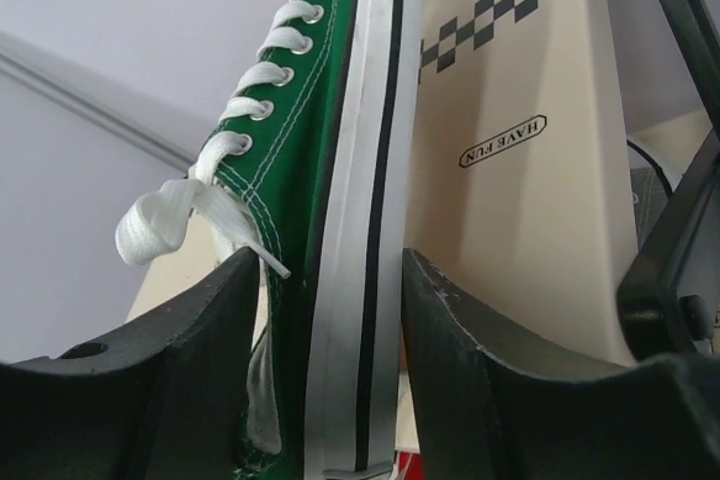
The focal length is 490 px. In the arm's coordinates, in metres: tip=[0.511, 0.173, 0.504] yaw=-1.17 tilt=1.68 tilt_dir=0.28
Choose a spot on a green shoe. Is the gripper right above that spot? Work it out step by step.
Green shoe: pixel (298, 179)
Going straight down, the gripper lands at: (329, 256)
Error right in the picture: about 0.006 m, after correcting for the viewing angle (in raw pixels, the point is left of the landing spot)
Error up in the picture: about 0.015 m
Picture right, in the arm's axes = (cos(yaw), sin(yaw)) = (cos(-1.17), sin(-1.17)) = (0.390, -0.921)
Picture up, in the arm's axes = (-sin(yaw), cos(yaw)) = (0.921, 0.390)
Move = error right * picture right + error up * picture up = 0.006 * (0.390, -0.921) + 0.015 * (0.921, 0.390) = (0.016, 0.000) m
New position = tip + move = (0.511, 0.173) + (0.016, 0.000) = (0.527, 0.173) m
Distance to move = sqrt(0.016^2 + 0.000^2) = 0.016 m
Lined up (within 0.02 m)? 0.016 < 0.02, so yes
